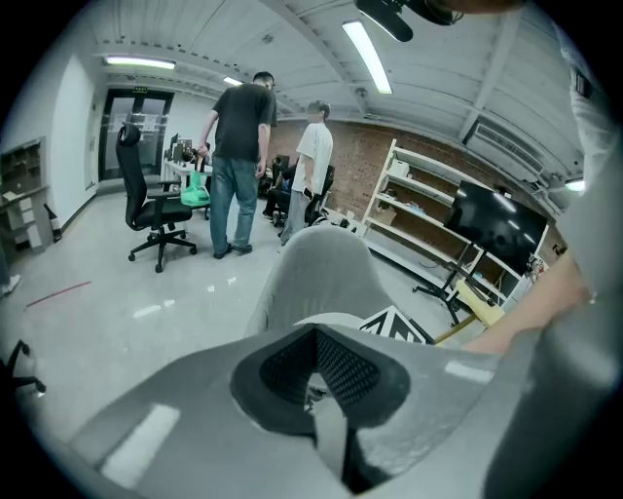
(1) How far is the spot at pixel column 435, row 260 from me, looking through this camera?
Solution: 226.0 centimeters
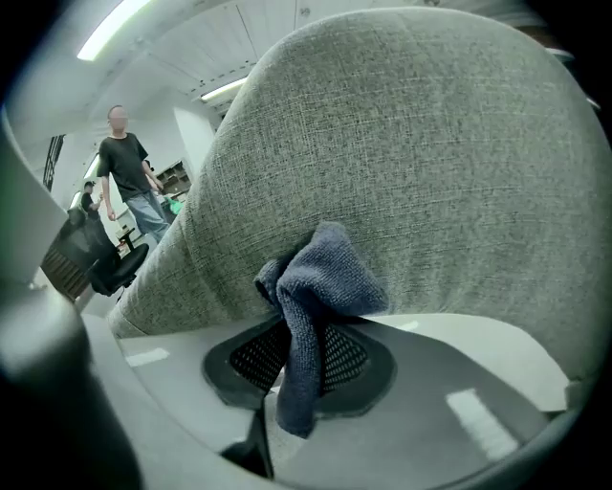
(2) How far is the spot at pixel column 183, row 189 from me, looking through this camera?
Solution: 223.7 centimeters
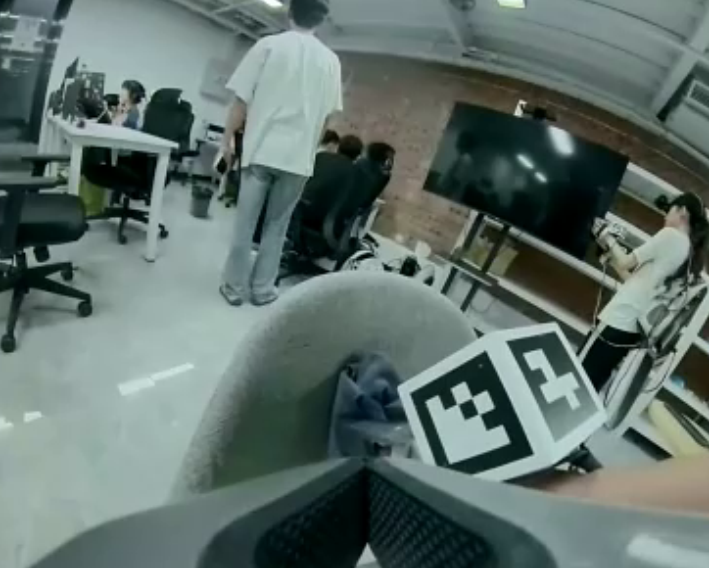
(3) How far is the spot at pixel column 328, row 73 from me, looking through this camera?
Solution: 138.2 centimeters
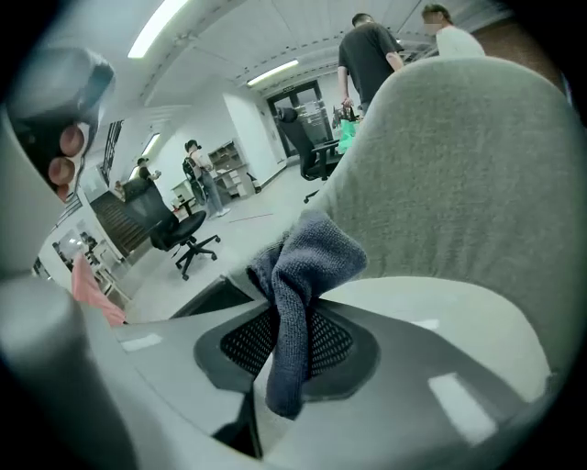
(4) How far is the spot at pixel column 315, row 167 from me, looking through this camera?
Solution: 129.0 centimeters
